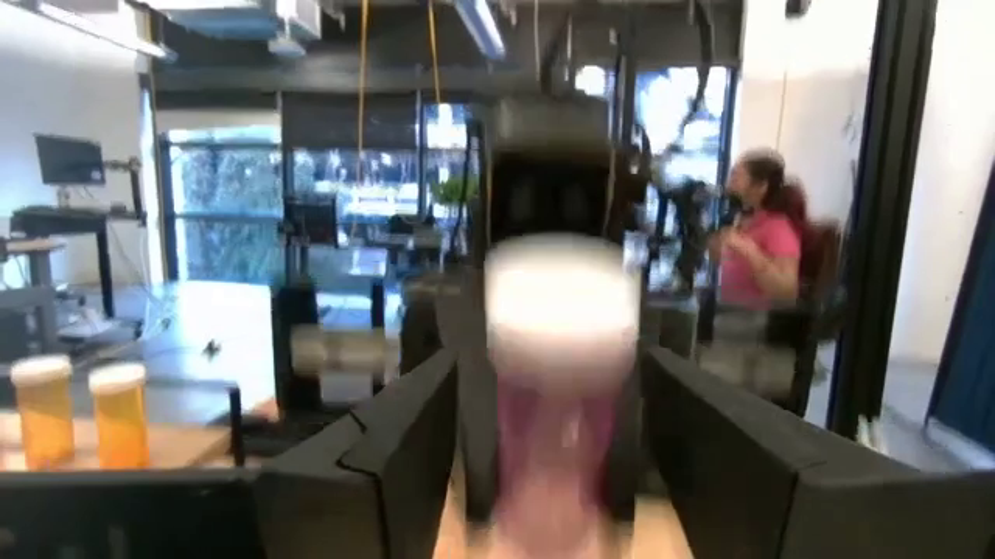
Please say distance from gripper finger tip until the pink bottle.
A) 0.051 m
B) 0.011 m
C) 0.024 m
C)
